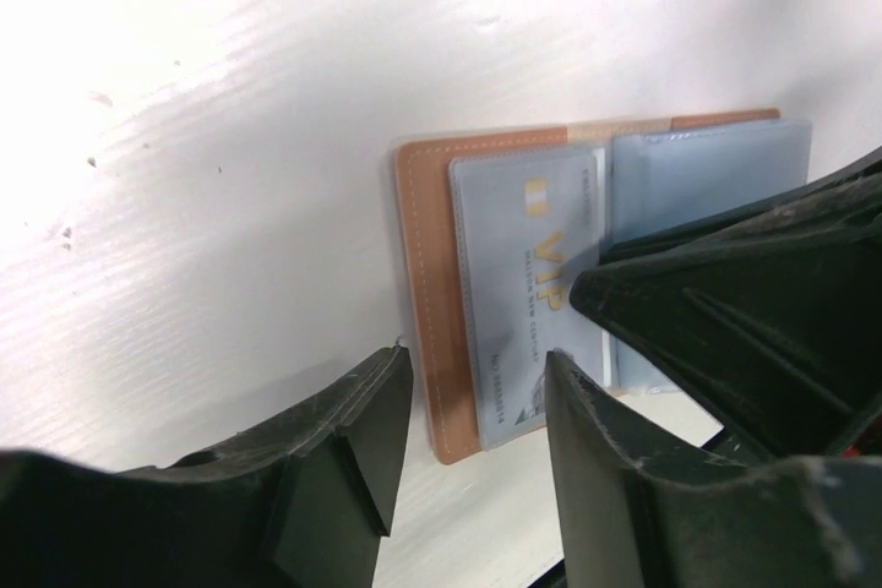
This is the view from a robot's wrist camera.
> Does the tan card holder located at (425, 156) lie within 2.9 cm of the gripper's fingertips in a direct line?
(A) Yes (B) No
(B)
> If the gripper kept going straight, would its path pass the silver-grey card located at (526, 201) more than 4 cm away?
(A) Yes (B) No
(B)
